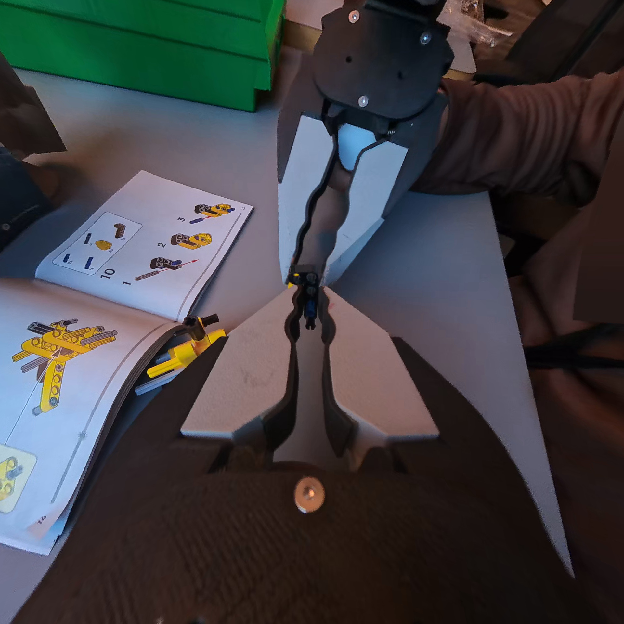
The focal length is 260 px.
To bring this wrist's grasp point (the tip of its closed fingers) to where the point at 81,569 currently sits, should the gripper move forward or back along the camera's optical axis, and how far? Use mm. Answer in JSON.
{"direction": "back", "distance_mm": 109}

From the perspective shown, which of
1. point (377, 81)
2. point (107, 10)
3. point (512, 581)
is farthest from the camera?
point (107, 10)

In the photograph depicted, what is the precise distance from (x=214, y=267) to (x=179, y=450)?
0.152 meters

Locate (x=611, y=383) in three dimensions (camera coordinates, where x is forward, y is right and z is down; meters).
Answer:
(0.169, 0.193, 0.046)

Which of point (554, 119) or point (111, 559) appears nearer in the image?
point (111, 559)

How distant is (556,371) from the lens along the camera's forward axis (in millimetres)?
195

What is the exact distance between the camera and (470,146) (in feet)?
0.795

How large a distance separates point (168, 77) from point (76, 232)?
7.99 inches

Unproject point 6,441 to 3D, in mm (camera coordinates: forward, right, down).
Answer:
(117, -136, 58)

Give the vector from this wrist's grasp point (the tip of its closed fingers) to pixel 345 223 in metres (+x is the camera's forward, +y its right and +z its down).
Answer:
(0.011, 0.021, -0.041)

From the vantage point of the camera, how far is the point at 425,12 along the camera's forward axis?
5.35 inches

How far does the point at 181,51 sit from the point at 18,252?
232mm

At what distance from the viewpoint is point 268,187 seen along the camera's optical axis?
0.245 meters

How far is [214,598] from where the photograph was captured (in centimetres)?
3.9

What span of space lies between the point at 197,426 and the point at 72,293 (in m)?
0.160

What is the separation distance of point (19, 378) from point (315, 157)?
191 mm

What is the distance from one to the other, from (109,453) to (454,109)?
0.346 metres

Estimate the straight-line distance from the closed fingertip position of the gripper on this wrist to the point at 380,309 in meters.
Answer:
0.073

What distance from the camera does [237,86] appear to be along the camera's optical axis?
0.897 feet

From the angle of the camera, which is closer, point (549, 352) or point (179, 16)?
point (549, 352)

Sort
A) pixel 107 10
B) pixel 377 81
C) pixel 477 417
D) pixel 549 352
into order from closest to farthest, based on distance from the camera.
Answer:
pixel 477 417 < pixel 377 81 < pixel 549 352 < pixel 107 10

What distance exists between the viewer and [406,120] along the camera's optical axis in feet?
0.491

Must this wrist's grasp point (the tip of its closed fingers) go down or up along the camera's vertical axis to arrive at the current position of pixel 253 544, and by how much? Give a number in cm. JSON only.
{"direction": "down", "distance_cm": 5.4}

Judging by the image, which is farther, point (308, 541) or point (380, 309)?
point (380, 309)

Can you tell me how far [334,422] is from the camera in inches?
2.85

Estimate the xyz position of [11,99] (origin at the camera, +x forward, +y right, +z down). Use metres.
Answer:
(0.170, -0.195, -0.138)

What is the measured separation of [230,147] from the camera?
0.866 feet
